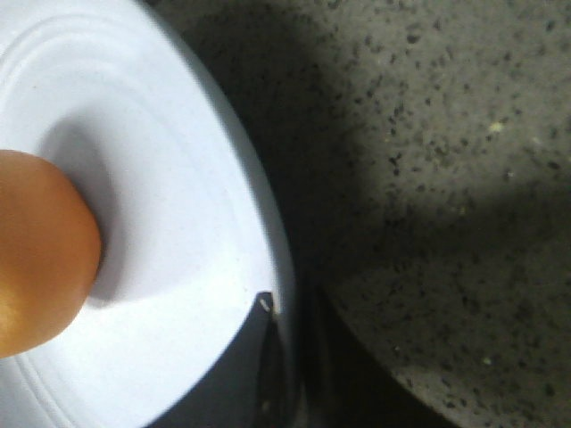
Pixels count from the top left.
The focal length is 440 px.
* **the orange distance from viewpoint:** 142 mm
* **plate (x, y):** (179, 224)
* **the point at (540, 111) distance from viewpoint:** 91 mm
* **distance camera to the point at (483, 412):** 108 mm
